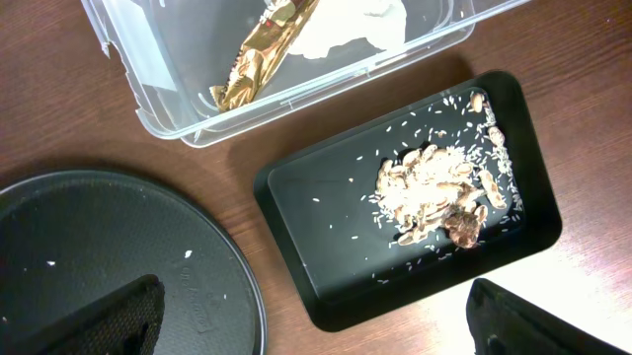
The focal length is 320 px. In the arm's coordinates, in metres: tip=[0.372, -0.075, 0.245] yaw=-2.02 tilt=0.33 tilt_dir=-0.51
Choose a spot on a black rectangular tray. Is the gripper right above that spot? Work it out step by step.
Black rectangular tray: at (317, 208)
Spot straight below the gripper: (309, 185)
Offset right in the picture ~ 0.009 m
Offset up in the picture ~ -0.026 m
Picture right, in the arm's axes = (cos(yaw), sin(yaw)) = (cos(-2.02), sin(-2.02)) = (-0.434, -0.901)
Picture up, in the arm's axes = (-sin(yaw), cos(yaw)) = (0.901, -0.434)
Move = offset right * picture right + offset up * picture up = 0.009 * (-0.434, -0.901) + (-0.026) * (0.901, -0.434) = (-0.027, 0.003) m
Target = tip + move = (0.372, -0.075) + (-0.027, 0.003) = (0.345, -0.072) m
Distance to move = sqrt((-0.027)**2 + 0.003**2) = 0.027 m
Lined up (within 0.02 m)? 0.027 >= 0.02, so no
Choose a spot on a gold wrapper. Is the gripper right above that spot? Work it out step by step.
Gold wrapper: at (264, 48)
Spot straight below the gripper: (309, 185)
Offset right in the picture ~ -0.041 m
Offset up in the picture ~ 0.128 m
Picture right, in the arm's axes = (cos(yaw), sin(yaw)) = (cos(-2.02), sin(-2.02)) = (-0.434, -0.901)
Picture up, in the arm's axes = (-sin(yaw), cos(yaw)) = (0.901, -0.434)
Move = offset right * picture right + offset up * picture up = -0.041 * (-0.434, -0.901) + 0.128 * (0.901, -0.434) = (0.133, -0.019) m
Target = tip + move = (0.372, -0.075) + (0.133, -0.019) = (0.505, -0.094) m
Distance to move = sqrt(0.133**2 + (-0.019)**2) = 0.134 m
Lined up (within 0.02 m)? 0.134 >= 0.02, so no
